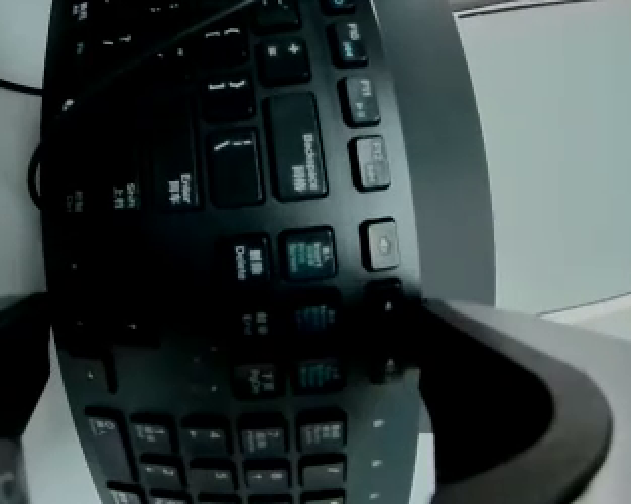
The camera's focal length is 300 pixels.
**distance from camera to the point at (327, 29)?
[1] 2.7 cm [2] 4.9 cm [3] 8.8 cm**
[3]

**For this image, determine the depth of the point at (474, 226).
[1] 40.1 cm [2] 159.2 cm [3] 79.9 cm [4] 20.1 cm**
[1]

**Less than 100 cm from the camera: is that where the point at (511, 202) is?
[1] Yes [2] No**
[1]

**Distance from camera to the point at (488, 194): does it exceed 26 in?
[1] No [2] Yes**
[1]

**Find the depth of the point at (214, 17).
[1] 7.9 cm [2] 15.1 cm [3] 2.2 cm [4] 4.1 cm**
[1]

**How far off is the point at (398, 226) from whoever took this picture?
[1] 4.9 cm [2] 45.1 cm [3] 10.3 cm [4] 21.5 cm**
[3]

